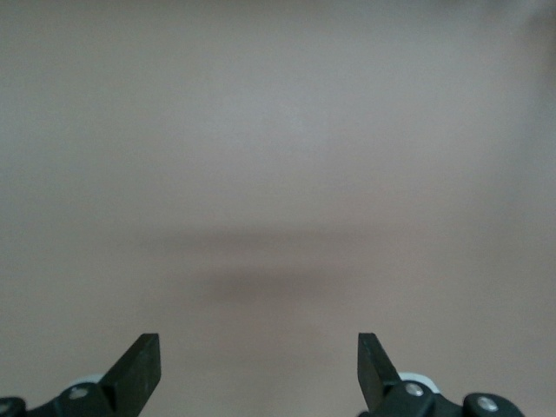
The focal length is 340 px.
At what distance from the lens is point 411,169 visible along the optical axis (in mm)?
566

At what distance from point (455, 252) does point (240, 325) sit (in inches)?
15.80

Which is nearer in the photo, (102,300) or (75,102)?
(75,102)

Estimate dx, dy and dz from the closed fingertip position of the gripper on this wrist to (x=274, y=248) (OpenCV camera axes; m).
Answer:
(0.000, 0.000, 0.414)

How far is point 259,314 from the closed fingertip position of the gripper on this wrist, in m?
0.446

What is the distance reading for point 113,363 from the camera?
1.953ft

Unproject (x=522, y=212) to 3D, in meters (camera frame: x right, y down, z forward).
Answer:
(0.423, 0.000, 0.583)

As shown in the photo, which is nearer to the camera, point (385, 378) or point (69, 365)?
point (385, 378)

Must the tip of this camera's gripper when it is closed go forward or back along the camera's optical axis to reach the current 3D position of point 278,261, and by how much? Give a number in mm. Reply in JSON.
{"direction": "forward", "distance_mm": 417}

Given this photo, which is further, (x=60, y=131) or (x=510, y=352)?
(x=510, y=352)

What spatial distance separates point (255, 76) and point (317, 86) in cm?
10.0

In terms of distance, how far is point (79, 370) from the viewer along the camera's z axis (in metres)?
0.597

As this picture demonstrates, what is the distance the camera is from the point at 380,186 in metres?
0.569

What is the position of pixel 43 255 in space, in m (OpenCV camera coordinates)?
(-0.402, 0.074, 0.566)

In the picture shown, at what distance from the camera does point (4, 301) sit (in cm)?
57.5

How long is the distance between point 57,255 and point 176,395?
32.5cm

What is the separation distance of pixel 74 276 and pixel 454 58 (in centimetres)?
73.3

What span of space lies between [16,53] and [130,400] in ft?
2.035

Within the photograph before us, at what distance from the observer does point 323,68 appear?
21.20 inches

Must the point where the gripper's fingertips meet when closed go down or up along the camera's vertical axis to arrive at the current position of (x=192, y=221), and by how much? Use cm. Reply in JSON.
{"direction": "up", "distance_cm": 4.7}

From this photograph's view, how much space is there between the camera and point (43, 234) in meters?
0.561

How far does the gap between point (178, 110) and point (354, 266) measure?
1.287 ft

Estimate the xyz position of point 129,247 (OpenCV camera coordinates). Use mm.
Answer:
(-257, 59, 569)

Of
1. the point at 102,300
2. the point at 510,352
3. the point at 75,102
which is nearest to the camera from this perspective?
the point at 75,102

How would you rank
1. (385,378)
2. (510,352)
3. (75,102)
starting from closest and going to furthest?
(385,378) → (75,102) → (510,352)

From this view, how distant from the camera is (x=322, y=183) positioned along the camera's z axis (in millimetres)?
565

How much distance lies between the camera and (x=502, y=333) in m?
0.614
